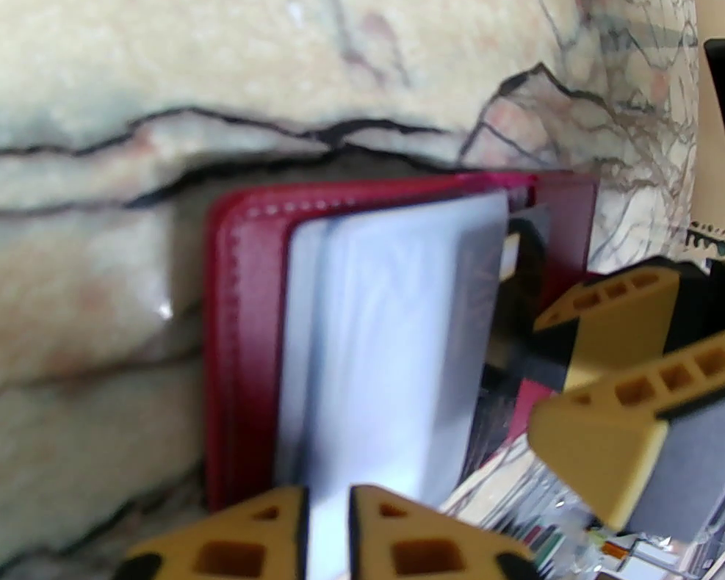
farther target (the point at x=599, y=211, the point at x=208, y=471)	The point at x=599, y=211.
distance camera to the point at x=160, y=226	6.4 cm.
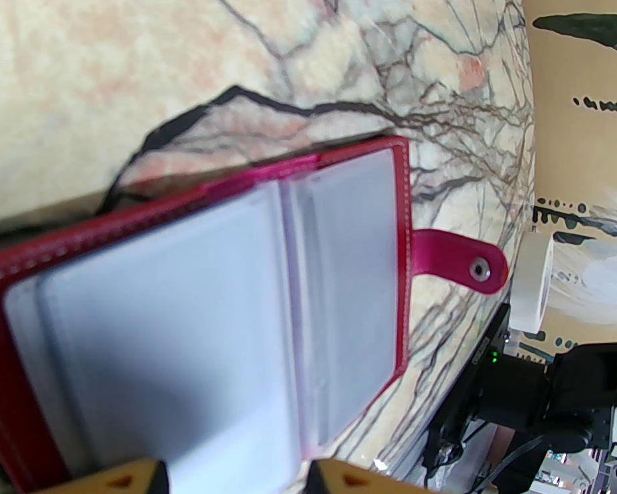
farther target (the point at x=592, y=248, the point at x=200, y=9)	The point at x=592, y=248.
distance camera to the point at x=167, y=46	8.2 cm.
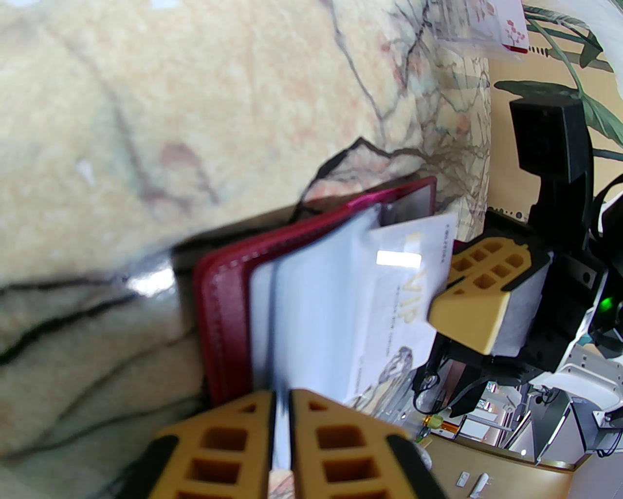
farther target (the point at x=461, y=305, the point at x=251, y=122)	The point at x=461, y=305.
distance camera to the point at x=288, y=297	8.4 cm.
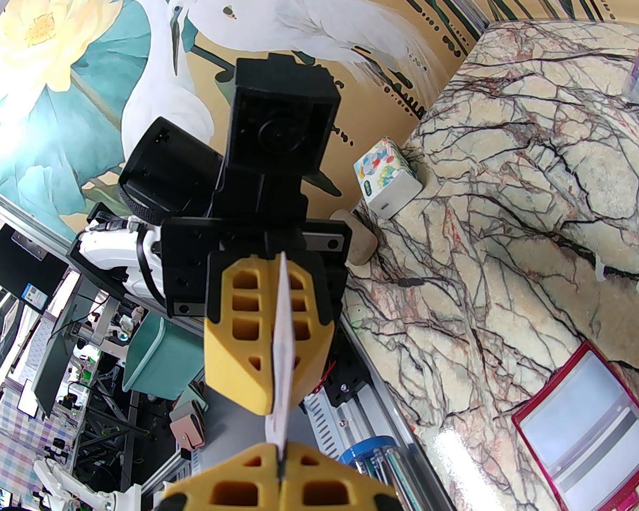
farther target (the point at x=70, y=406, the point at x=319, y=17)	The point at x=70, y=406.
distance camera to the point at x=36, y=23	42.8 cm.
